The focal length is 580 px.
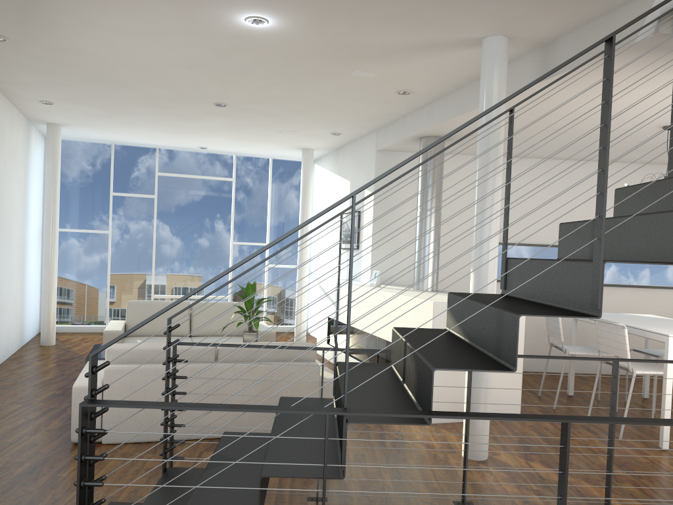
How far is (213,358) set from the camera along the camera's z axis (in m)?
3.57

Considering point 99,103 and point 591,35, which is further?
point 99,103

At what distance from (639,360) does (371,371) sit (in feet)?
4.31

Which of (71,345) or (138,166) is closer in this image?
(71,345)

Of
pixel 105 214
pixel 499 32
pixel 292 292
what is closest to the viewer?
pixel 499 32

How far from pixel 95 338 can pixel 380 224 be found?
3.71m

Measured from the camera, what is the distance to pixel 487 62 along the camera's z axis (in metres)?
3.29

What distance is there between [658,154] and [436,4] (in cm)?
362

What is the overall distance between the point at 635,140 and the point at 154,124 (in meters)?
4.60

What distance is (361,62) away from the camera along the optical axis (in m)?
3.82

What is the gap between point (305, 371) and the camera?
12.0 feet

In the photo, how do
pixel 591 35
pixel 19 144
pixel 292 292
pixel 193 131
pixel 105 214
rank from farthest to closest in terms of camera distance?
pixel 292 292 > pixel 105 214 > pixel 193 131 > pixel 19 144 > pixel 591 35

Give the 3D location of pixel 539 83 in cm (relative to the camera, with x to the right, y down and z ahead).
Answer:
(120, -109, 344)

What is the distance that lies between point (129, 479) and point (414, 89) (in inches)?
128

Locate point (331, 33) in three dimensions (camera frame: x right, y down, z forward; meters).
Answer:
(-0.03, -1.34, 3.33)

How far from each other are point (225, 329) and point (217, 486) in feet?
13.7

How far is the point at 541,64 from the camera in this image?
3.41m

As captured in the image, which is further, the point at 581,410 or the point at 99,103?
the point at 99,103

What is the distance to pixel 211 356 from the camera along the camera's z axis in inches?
140

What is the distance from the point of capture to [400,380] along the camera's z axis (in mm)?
2274

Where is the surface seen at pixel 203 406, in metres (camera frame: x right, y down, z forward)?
(-0.37, 0.39, 1.63)

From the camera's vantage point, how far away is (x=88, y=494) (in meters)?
1.68

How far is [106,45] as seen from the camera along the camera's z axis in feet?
12.1
